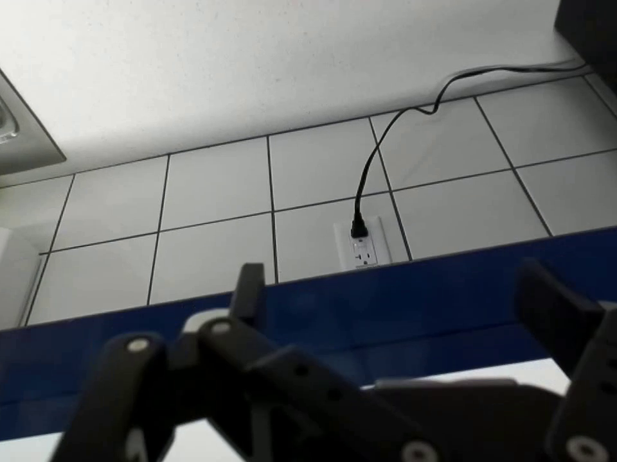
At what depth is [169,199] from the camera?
86.0cm

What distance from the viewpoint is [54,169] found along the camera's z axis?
36.84 inches

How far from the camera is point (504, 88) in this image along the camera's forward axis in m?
0.895

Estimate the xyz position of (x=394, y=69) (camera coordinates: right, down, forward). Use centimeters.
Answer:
(15.4, -29.0, 83.9)

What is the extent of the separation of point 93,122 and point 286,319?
0.745 metres

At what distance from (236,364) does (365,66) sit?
2.635 ft

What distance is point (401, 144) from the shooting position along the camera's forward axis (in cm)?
85.4

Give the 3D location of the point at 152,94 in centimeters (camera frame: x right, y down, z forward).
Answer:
(-27.8, -24.4, 82.9)

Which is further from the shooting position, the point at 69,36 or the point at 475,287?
the point at 69,36

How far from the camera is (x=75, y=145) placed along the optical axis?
0.897m

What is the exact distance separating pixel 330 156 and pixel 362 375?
64.8 cm

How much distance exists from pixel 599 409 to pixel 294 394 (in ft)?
0.168

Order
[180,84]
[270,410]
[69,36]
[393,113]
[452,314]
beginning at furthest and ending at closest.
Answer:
[393,113]
[180,84]
[69,36]
[452,314]
[270,410]

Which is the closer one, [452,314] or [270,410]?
[270,410]

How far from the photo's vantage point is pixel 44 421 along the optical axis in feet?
0.855

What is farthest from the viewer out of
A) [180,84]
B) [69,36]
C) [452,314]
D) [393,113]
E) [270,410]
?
[393,113]

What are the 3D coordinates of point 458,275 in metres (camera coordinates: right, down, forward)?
(0.088, 0.026, 0.277)

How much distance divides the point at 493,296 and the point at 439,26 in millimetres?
653

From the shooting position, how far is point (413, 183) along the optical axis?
0.795 m

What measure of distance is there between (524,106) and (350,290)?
2.435ft

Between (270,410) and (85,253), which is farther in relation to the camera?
(85,253)

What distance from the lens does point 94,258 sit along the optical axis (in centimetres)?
79.9

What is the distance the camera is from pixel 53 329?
0.979ft
